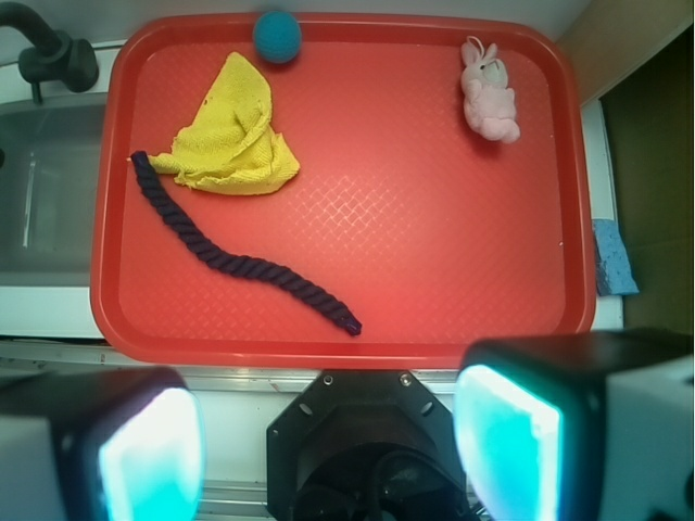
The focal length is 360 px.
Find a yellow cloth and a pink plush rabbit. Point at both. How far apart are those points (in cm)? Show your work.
Yellow cloth: pixel (230, 135), depth ≈ 28.2 cm
Pink plush rabbit: pixel (489, 91), depth ≈ 27.4 cm
Offset across the image ≈ 20.7 cm
Depth offset = 28.2 - 27.4 = 0.8 cm
Straight-line distance = √(offset across the image² + depth offset²) = √(20.7² + 0.8²) = 20.7 cm
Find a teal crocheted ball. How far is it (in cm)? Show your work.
Location: (277, 36)
Edges: (253, 37), (301, 37)
Size in pixels = 301 - 253 = 48 px
Physical size ≈ 3.9 cm
Depth = focal length · physical size / size in pixels = 360 · 3.9 / 48 = 29.2 cm
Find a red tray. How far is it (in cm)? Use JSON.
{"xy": [434, 250], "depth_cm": 29.1}
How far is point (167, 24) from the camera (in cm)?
29.3
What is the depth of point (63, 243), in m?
0.298
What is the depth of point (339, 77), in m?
0.303
